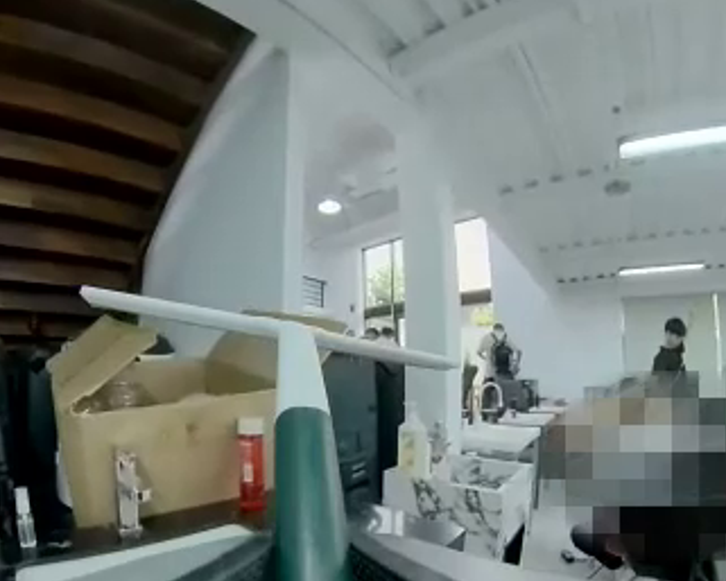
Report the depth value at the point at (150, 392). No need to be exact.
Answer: Approximately 101 cm.
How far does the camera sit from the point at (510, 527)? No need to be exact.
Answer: 96 cm from the camera.
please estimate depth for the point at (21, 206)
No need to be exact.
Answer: Maybe 132 cm.
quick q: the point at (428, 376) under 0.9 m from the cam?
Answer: no
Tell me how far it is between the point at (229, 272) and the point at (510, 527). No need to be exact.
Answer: About 153 cm, straight-line.
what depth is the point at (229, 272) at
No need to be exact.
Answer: 150 cm or so.
